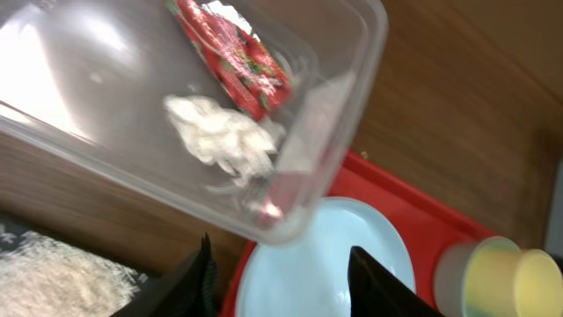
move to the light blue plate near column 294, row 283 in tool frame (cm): 1.2 to the right, then 14.5 down, then 11.5 forward
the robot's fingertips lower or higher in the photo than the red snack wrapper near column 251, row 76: lower
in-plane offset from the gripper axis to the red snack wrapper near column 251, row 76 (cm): 2.6 to the left, then 2.7 up
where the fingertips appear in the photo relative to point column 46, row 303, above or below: above
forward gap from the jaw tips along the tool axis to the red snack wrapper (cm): 18.6
